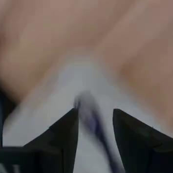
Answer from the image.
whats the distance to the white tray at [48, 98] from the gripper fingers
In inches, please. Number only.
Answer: 5.9
